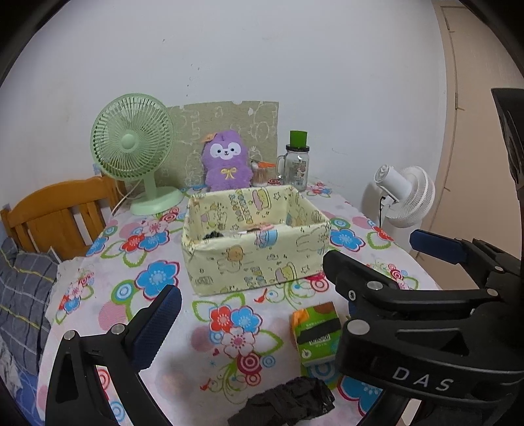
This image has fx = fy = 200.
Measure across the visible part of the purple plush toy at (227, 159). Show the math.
True span ~ 14.2 cm
Opposite edges: (202, 163), (249, 157)
Span in pixels = sqrt((249 - 202)**2 + (163 - 157)**2) = 47 px
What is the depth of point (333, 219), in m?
0.475
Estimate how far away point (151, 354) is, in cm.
6.8
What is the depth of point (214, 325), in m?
0.236
